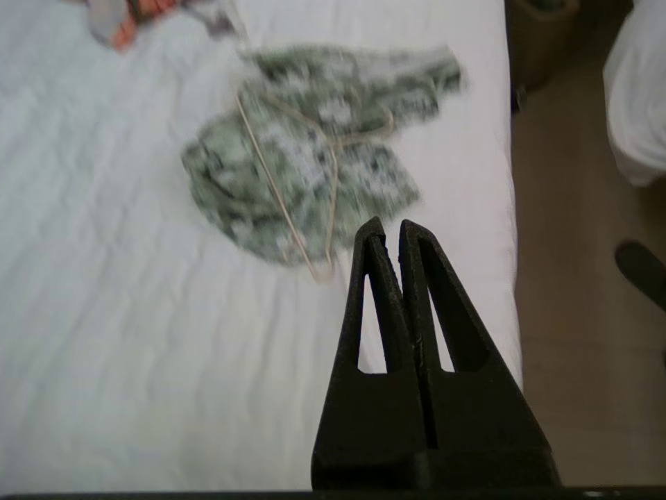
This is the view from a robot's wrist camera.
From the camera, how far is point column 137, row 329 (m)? About 0.582m
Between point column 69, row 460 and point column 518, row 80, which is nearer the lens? Point column 69, row 460
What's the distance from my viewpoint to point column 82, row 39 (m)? About 0.930m
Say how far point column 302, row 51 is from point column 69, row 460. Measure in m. About 0.681m
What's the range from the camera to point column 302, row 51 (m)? About 0.779m
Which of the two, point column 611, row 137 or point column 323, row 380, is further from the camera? Point column 611, row 137
